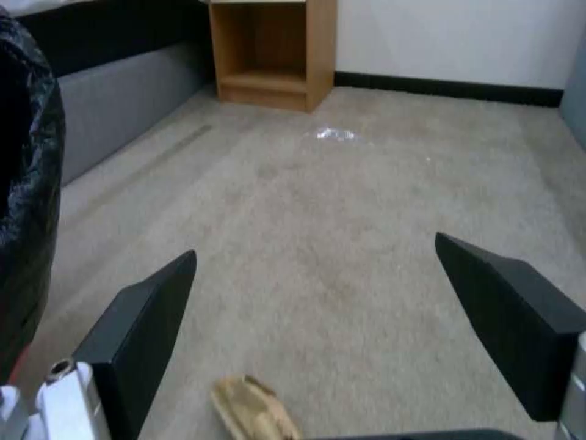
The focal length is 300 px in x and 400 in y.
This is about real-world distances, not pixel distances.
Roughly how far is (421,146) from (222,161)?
22.52 inches

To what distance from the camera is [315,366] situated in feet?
1.306

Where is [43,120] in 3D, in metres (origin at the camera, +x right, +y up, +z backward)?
(-0.195, 0.056, -0.233)

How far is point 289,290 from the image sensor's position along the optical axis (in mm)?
494

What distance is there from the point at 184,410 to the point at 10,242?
0.772 feet

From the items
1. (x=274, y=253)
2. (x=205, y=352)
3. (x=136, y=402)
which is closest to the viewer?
(x=136, y=402)

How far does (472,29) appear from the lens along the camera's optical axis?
1074 millimetres

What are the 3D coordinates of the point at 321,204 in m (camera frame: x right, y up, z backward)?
(0.064, 0.021, -0.671)

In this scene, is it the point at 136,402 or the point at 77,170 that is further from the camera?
the point at 77,170

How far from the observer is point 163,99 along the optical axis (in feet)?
3.583

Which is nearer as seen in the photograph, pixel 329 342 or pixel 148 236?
pixel 329 342

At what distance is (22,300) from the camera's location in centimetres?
21.5

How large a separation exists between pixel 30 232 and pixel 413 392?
0.401 meters

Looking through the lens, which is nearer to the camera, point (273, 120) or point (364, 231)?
point (364, 231)

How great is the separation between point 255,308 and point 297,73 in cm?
93.7

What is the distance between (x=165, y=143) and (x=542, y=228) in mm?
978

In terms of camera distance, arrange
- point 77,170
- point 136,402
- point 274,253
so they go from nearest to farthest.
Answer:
point 136,402
point 274,253
point 77,170

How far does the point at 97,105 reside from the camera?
0.826 meters

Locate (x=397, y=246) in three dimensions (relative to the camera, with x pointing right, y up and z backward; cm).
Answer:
(19.4, -4.1, -56.3)

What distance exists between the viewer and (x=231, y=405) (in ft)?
1.048

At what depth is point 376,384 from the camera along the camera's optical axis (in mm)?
378

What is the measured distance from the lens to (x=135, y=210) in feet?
2.219

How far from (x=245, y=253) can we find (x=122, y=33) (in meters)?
0.694
